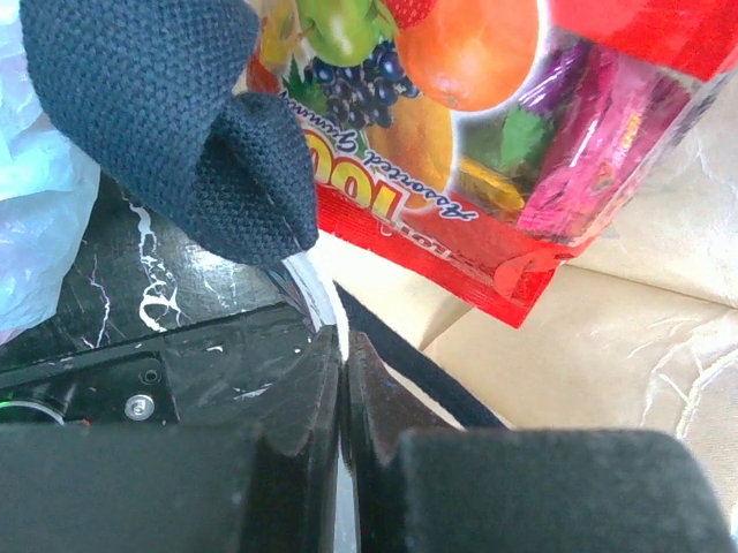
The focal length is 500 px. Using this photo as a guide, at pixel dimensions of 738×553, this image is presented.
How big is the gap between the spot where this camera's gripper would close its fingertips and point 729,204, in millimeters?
204

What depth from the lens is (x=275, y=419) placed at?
0.260ft

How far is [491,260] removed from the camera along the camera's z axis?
0.16 m

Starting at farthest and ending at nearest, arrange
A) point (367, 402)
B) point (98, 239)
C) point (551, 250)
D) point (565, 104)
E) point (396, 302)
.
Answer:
point (396, 302) → point (98, 239) → point (551, 250) → point (565, 104) → point (367, 402)

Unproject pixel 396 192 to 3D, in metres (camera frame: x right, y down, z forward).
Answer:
(0.008, -0.026, 0.158)

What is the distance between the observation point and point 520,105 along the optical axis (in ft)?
0.40

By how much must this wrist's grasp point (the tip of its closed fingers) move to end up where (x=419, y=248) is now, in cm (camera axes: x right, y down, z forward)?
(2.5, -2.9, 2.6)

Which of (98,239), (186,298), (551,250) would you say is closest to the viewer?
(551,250)

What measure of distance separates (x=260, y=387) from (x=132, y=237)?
0.483 ft

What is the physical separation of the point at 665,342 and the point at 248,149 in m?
0.27

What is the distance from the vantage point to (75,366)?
1.087 feet

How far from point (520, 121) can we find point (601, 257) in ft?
0.77

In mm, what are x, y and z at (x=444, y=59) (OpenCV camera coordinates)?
(18, -52, 121)

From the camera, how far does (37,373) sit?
0.32 m

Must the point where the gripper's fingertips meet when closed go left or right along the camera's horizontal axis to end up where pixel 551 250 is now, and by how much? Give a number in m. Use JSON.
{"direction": "right", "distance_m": 0.062}

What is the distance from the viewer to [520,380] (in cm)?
33.8

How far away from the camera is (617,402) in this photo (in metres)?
0.28

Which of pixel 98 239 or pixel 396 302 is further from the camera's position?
pixel 396 302

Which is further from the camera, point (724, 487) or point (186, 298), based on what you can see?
point (186, 298)

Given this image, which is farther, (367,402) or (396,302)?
(396,302)

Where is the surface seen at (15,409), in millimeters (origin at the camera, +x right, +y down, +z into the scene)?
(-226, 85, 306)

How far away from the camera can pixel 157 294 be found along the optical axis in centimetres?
34.1

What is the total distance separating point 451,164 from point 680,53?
0.189ft

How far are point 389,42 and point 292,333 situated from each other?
287mm

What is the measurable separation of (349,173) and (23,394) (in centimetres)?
29.7

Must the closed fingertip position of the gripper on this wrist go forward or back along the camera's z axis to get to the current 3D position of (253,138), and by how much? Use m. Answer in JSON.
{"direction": "back", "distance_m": 0.060}

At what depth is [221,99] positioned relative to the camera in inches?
3.32
